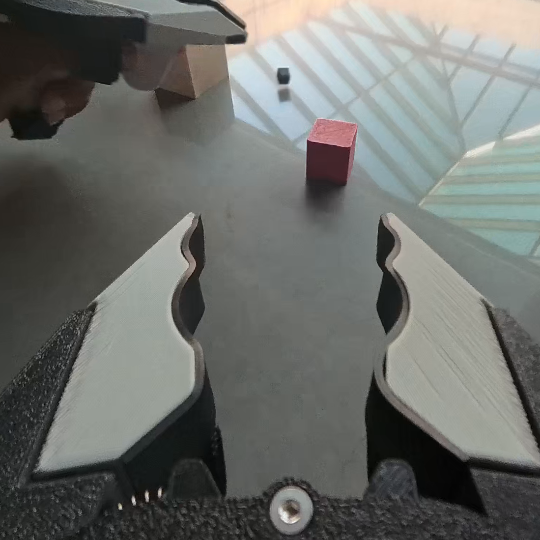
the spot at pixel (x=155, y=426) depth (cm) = 6.8
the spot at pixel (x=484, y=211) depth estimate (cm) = 24.8
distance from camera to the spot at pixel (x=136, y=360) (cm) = 8.0
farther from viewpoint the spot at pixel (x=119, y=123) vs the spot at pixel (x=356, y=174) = spot at pixel (x=119, y=123)
